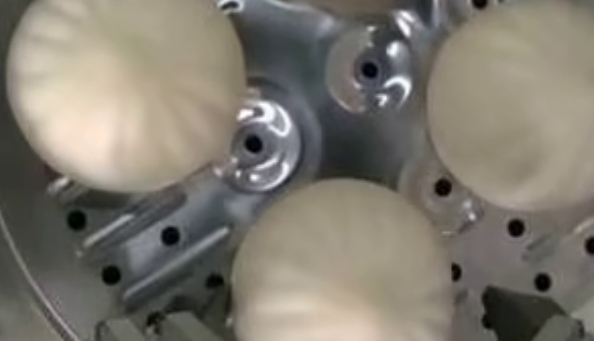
Query: How much distance lies between the perforated tray at (373, 74) and point (426, 57), point to point, in centimeters? Leave out the unit.
Result: 2.1
Query: If you measured straight from point (175, 23) to point (202, 206) with a ruler, what would you get, in centimeters? Leave out the unit.
Result: 7.0
Query: What's the camera-distance offset of the perforated tray at (373, 74) beyond point (175, 23), in centimeters? Leave out the unit.
Result: 4.4
Query: Estimate, in the real 3D scene, the distance from point (413, 82) to point (472, 139). Give it in centimeters. Leave out the unit.
Result: 3.8
Query: Checking: how far is point (525, 335) from point (171, 285), in centimeters? Leave out the unit.
Result: 12.3
Query: How far does point (413, 82) lie from the point of view of this shot, in centimeters? Leave out the unit.
Result: 24.7
Query: In this picture, how far from the camera is point (202, 206), in centimeters? Leave out the unit.
Result: 24.3
Query: Tell me if point (426, 57) is nearer to the camera than 50 cm. (yes/no)
Result: yes
